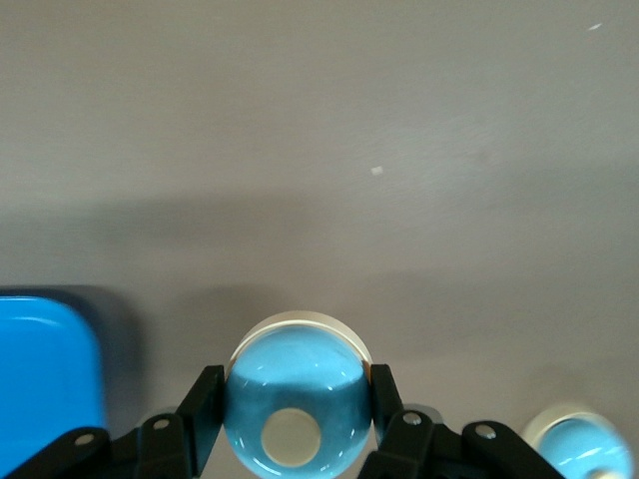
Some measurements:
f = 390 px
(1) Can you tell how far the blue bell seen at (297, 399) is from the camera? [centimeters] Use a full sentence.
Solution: The blue bell seen at (297, 399) is at a depth of 13.2 centimeters.
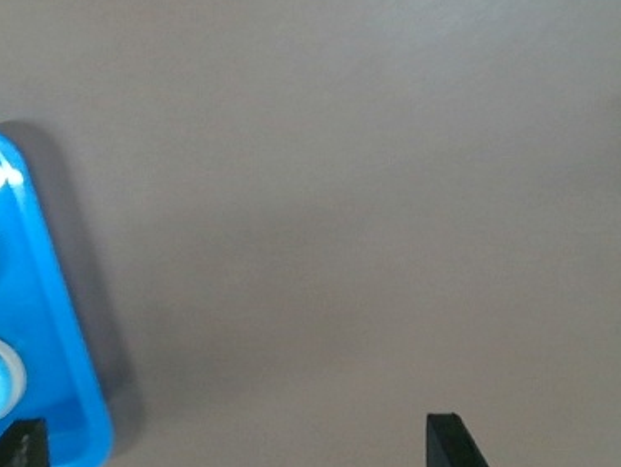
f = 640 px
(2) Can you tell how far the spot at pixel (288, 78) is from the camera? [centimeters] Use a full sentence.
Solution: The spot at pixel (288, 78) is at a depth of 44.5 centimeters.
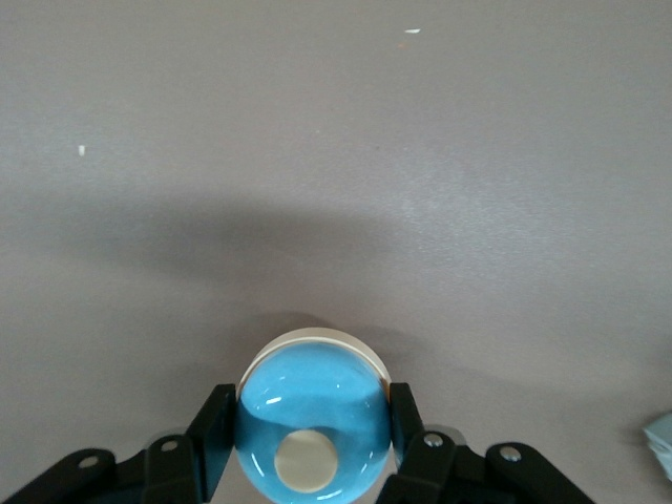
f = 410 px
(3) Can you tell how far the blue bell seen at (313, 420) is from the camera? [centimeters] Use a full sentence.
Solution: The blue bell seen at (313, 420) is at a depth of 13.0 centimeters.
